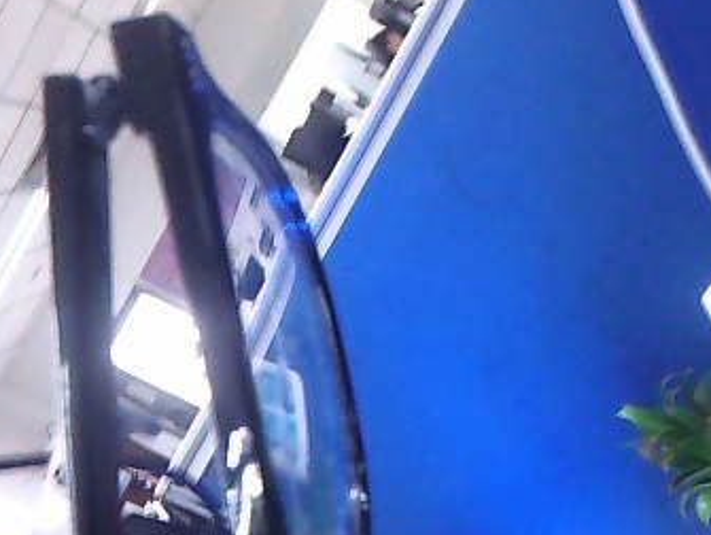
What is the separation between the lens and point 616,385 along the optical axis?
0.644 metres

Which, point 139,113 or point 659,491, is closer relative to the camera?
point 139,113

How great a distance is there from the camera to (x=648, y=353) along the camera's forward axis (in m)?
0.643

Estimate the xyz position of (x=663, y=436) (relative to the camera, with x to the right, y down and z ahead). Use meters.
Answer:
(0.192, 0.105, 0.587)

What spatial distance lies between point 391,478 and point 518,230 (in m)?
0.187

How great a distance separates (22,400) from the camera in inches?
243.69

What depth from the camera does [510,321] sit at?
24.98 inches

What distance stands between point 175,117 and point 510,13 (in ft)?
1.813

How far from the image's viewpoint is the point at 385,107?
614 mm

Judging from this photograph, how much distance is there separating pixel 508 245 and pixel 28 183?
18.091ft

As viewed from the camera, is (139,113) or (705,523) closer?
(139,113)

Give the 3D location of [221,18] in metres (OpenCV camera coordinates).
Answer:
(-0.797, -1.499, 5.995)

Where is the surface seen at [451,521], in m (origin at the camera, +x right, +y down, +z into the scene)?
(0.065, 0.174, 0.651)

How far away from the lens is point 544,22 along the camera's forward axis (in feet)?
2.001

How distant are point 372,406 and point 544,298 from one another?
5.32 inches

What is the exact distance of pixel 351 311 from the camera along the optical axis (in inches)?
24.67

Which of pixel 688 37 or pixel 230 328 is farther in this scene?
pixel 688 37

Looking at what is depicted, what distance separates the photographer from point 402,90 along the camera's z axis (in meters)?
0.613

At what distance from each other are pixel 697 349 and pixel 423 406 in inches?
7.57

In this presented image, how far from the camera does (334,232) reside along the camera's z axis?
61.9cm

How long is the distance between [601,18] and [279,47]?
218.24 inches
